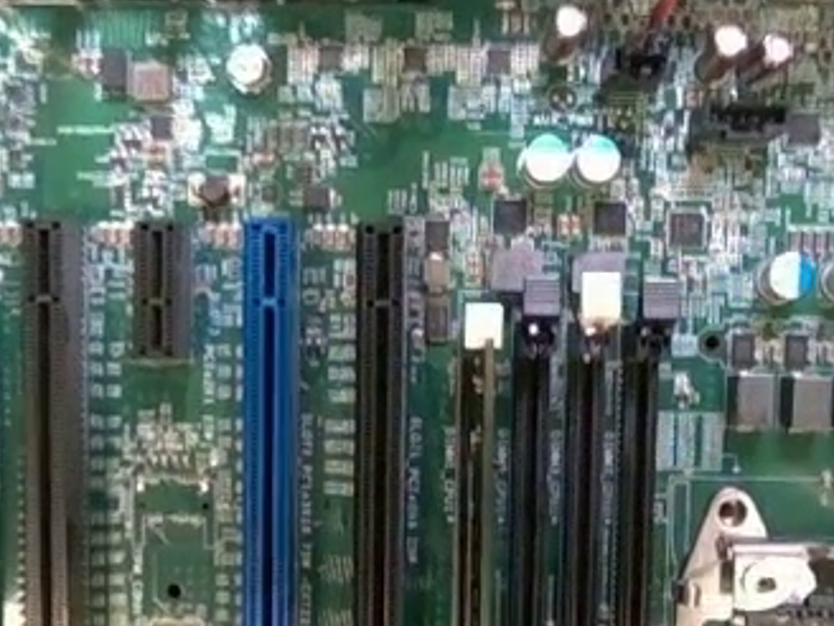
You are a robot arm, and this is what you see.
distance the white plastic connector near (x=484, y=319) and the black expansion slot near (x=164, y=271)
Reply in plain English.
The white plastic connector near (x=484, y=319) and the black expansion slot near (x=164, y=271) are 0.060 meters apart.
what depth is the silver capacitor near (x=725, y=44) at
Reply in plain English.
From the lens, the silver capacitor near (x=725, y=44) is about 0.178 meters away.
